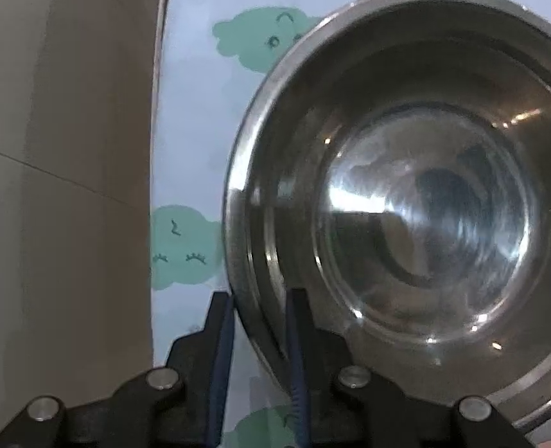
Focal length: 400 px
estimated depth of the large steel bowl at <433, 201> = 17.6 cm
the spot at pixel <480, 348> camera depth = 16.7 cm
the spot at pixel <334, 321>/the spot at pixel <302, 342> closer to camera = the spot at pixel <302, 342>
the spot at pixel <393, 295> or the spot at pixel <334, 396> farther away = the spot at pixel <393, 295>
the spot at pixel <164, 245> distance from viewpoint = 20.0 cm
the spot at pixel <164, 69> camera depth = 20.9 cm
